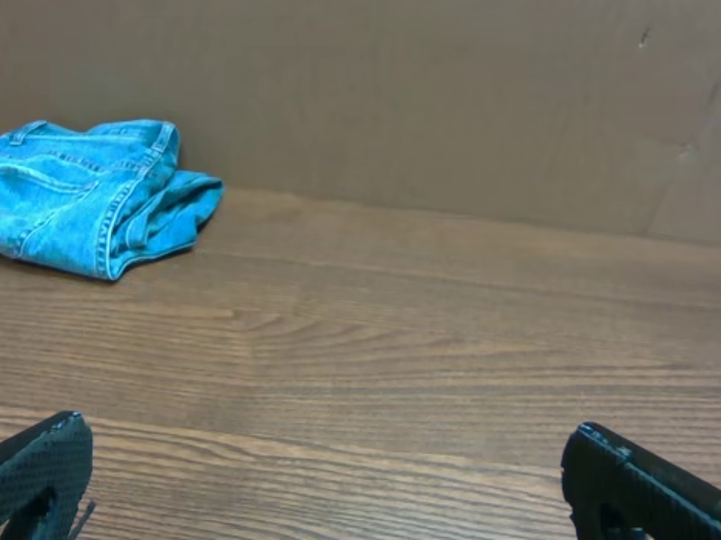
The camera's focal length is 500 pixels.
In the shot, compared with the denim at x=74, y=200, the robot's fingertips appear lower.
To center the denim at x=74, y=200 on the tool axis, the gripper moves 23 cm left and 7 cm down.
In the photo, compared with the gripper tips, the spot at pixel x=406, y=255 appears higher.
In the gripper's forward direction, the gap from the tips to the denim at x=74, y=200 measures 35 cm.
